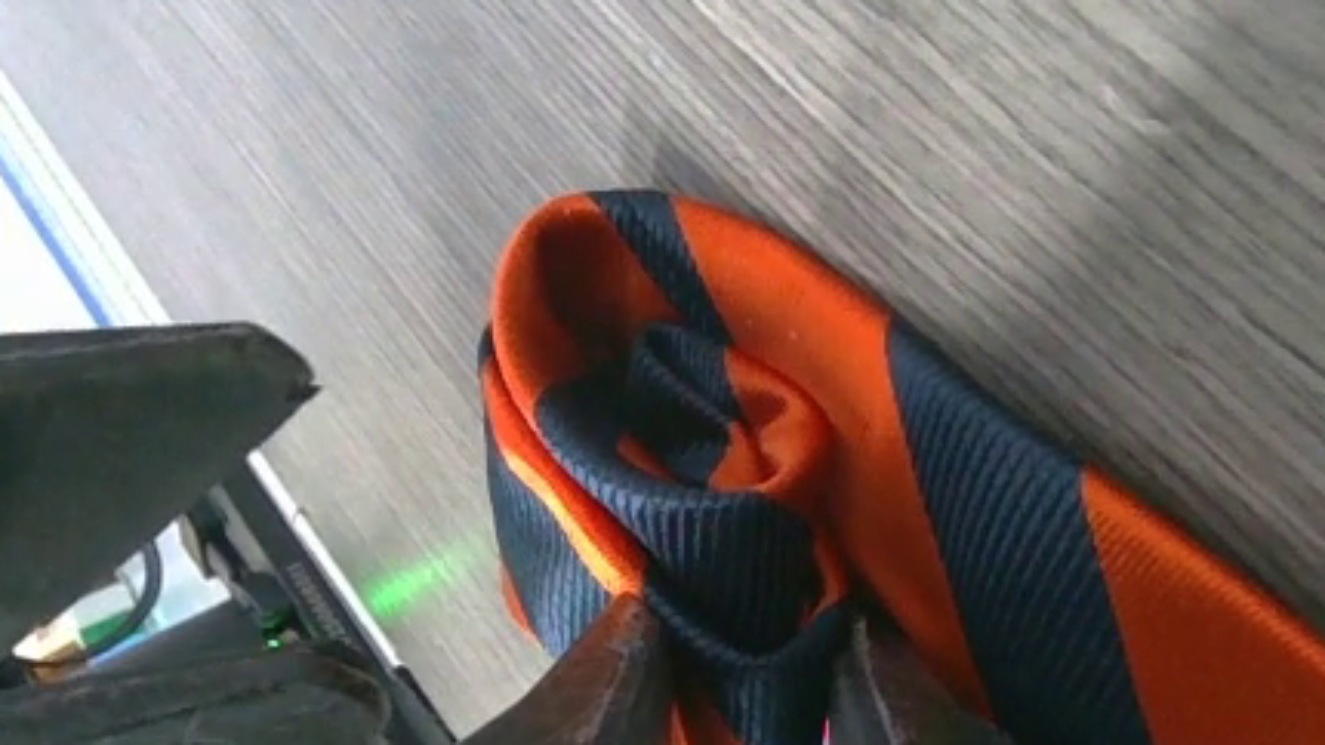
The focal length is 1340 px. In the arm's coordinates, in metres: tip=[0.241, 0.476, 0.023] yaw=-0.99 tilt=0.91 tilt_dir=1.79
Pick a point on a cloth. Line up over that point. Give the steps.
Cloth: at (759, 472)
Spot straight below the gripper: (828, 577)
Error right in the picture: about 0.002 m
Error up in the picture: about 0.021 m
Picture right, in the arm's axes = (cos(yaw), sin(yaw)) = (cos(-0.99), sin(-0.99)) = (0.549, -0.836)
Picture up, in the arm's axes = (-sin(yaw), cos(yaw)) = (0.836, 0.549)
Move = error right * picture right + error up * picture up = 0.002 * (0.549, -0.836) + 0.021 * (0.836, 0.549) = (0.019, 0.010) m
Target = tip + move = (0.241, 0.476) + (0.019, 0.010) = (0.260, 0.486) m
Length of the move = sqrt(0.019^2 + 0.010^2) = 0.021 m
Lined up already (within 0.02 m)? 0.021 >= 0.02, so no
